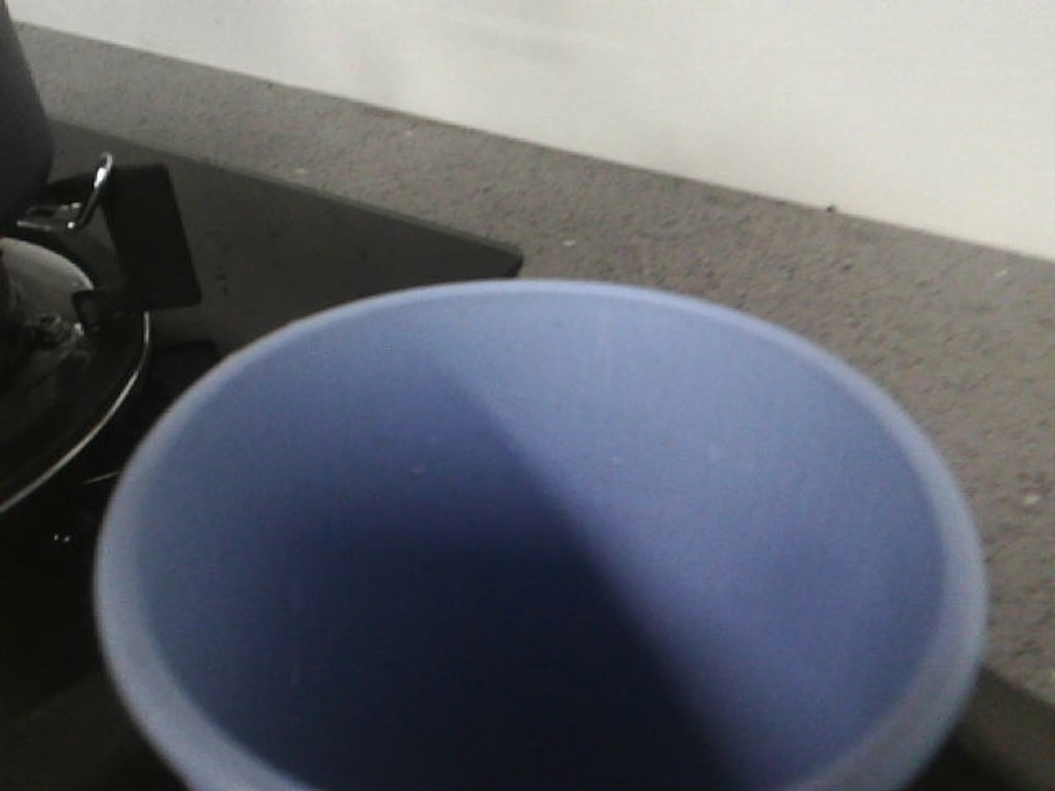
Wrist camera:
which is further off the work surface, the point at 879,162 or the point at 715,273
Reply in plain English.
The one that's higher is the point at 879,162.

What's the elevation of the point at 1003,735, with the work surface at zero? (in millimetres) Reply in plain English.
Relative to the work surface, the height of the point at 1003,735 is 115 millimetres.

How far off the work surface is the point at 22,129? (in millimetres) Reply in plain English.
Measured up from the work surface, the point at 22,129 is at 87 millimetres.

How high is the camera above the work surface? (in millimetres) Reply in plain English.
The lens's height over the work surface is 180 millimetres.

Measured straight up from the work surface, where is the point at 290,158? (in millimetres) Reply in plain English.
The point at 290,158 is 0 millimetres above the work surface.

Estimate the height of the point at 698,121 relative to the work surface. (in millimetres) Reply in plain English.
Relative to the work surface, the height of the point at 698,121 is 27 millimetres.

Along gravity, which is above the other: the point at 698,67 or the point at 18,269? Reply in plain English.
The one that's higher is the point at 698,67.

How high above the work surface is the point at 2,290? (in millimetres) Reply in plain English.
Measured up from the work surface, the point at 2,290 is at 33 millimetres.

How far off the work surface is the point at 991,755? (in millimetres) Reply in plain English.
Measured up from the work surface, the point at 991,755 is at 116 millimetres.

